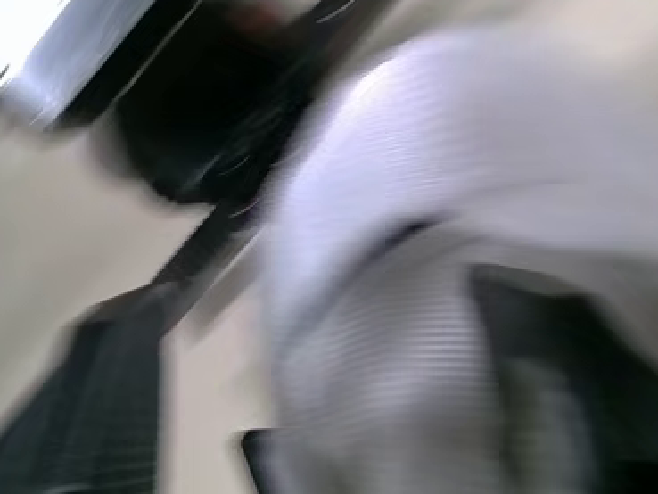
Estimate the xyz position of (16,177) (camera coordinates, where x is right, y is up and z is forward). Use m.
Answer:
(-0.117, 0.026, 0.252)

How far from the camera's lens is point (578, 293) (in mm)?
90

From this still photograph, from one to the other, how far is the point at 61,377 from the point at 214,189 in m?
0.080

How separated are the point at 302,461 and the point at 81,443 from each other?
0.053 m

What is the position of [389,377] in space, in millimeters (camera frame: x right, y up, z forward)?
(9, -20, 110)

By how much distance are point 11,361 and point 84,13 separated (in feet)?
0.491

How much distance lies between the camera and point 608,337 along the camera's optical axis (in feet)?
0.271

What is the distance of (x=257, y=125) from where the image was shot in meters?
0.148

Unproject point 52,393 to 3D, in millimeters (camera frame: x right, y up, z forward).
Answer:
(-30, -16, 74)

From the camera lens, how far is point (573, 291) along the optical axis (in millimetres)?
91

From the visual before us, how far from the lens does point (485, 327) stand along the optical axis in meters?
0.096

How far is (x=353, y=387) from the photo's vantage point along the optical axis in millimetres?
113

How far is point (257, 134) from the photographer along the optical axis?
0.148m

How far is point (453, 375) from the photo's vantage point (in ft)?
0.344

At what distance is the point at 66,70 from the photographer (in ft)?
0.318
